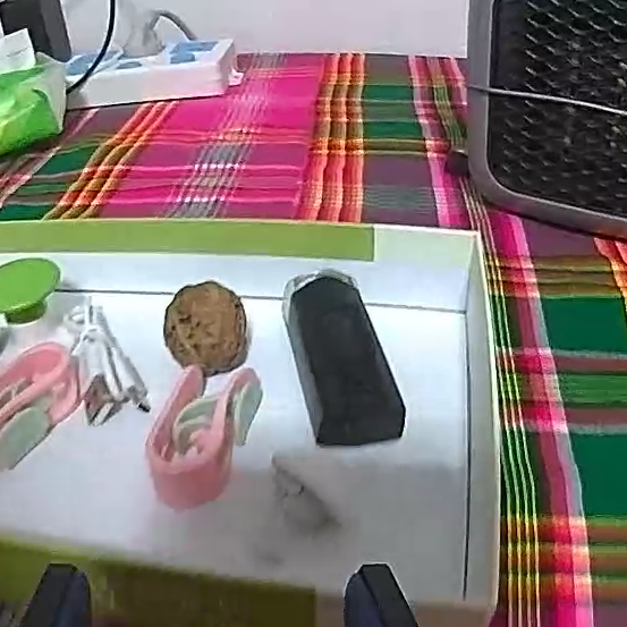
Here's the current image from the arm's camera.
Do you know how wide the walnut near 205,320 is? Close to 2.7 cm.
